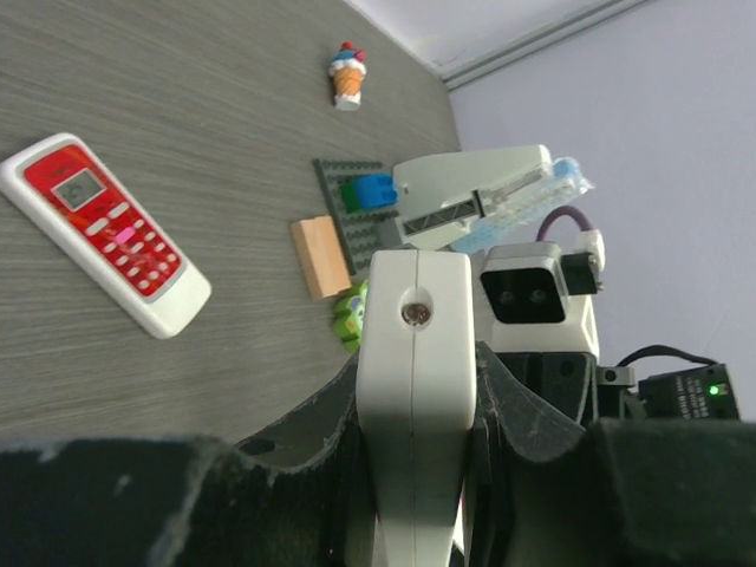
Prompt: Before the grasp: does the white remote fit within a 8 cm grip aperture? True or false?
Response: True

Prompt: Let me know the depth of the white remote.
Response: It's roughly 28.8 cm from the lens.

